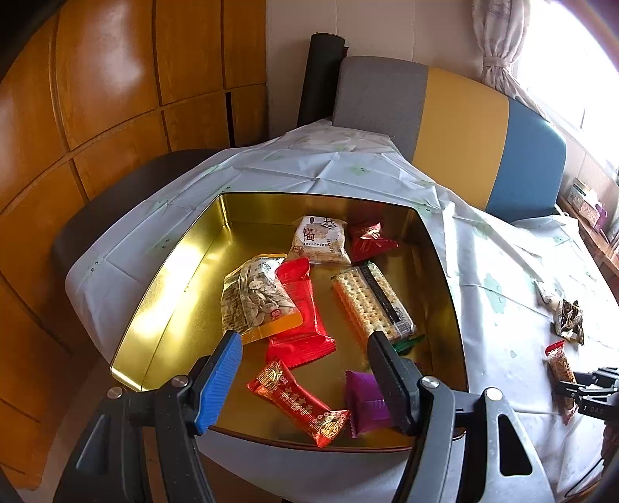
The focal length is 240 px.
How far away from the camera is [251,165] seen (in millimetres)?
490

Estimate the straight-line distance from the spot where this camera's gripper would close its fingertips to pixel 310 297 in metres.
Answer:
0.100

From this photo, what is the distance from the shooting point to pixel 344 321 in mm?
230

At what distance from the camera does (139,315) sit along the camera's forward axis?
177 millimetres

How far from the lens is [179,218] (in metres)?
0.364

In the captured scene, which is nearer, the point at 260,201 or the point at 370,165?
the point at 260,201

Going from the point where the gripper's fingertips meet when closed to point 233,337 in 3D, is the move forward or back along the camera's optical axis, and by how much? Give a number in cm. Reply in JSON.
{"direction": "back", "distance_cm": 2.4}

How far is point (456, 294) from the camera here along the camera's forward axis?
0.255 meters

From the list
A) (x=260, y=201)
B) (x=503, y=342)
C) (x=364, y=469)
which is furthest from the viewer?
(x=260, y=201)

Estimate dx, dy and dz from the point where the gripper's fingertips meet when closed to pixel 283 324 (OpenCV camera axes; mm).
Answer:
(-17, 12, 69)

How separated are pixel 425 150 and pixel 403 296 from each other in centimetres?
84.9

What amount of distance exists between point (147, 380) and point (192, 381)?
0.550ft

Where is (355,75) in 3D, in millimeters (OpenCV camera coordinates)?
(220, -837, 752)

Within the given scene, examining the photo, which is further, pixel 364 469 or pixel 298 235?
pixel 298 235

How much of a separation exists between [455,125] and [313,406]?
3.435ft

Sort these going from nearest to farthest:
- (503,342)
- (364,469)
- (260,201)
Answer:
1. (364,469)
2. (503,342)
3. (260,201)

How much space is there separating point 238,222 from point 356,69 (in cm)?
94.4

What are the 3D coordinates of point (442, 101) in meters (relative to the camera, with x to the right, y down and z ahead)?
(0.552, -0.674, 0.648)

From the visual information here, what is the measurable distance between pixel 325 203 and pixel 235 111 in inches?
41.70

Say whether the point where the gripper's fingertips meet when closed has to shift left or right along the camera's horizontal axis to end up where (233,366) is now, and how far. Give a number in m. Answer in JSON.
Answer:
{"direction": "left", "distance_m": 0.032}

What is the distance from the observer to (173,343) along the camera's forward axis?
210 millimetres

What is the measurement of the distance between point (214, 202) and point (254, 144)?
115.2 cm

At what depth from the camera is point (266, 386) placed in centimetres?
17.1

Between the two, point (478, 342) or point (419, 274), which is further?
point (419, 274)

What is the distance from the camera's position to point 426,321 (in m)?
0.223

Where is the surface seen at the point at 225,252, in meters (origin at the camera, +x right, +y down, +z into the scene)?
(-0.104, -0.023, 0.301)

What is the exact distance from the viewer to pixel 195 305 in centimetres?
24.3
